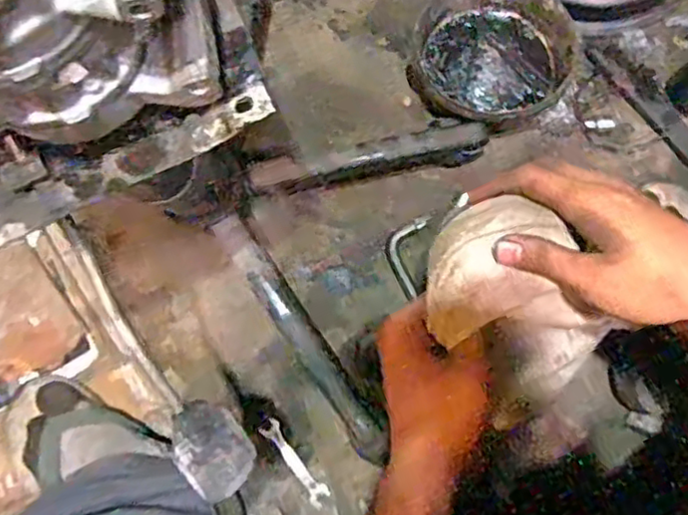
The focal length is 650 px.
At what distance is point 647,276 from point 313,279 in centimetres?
48.8

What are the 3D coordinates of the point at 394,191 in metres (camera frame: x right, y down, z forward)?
(0.064, -0.083, 0.785)

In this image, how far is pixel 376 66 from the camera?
32.11 inches

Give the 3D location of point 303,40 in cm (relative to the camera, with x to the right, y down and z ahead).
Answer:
(-5.0, -28.2, 82.1)

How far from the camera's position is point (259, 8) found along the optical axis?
2.694ft

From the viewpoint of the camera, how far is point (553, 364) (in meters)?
0.460

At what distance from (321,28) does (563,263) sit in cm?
57.5

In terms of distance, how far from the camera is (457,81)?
2.581 ft

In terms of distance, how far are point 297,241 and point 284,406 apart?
18.2 centimetres

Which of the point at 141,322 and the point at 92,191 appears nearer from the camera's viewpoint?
the point at 92,191

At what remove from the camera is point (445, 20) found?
78.9 cm

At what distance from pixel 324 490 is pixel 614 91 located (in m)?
0.574

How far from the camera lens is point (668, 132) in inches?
29.54

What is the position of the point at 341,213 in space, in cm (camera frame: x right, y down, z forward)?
(0.1, -5.7, 79.1)

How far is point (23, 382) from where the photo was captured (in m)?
0.773

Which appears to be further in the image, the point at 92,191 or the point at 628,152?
the point at 628,152

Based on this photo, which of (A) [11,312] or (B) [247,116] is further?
(A) [11,312]

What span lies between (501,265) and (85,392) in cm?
55.3

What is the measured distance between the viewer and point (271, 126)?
30.59 inches

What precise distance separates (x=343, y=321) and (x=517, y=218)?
0.439m

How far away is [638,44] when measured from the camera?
0.754 m
